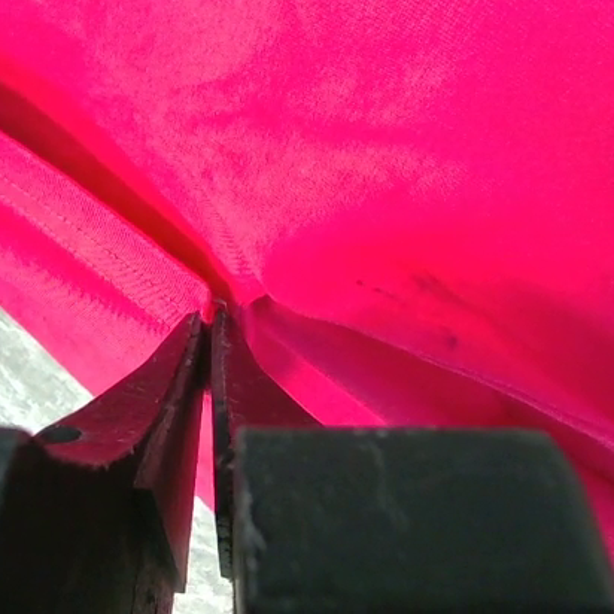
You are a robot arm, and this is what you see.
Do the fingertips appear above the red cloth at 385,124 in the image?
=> nope
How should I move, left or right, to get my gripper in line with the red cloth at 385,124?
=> right
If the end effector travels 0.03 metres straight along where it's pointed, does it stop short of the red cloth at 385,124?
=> nope
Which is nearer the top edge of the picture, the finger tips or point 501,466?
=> the finger tips
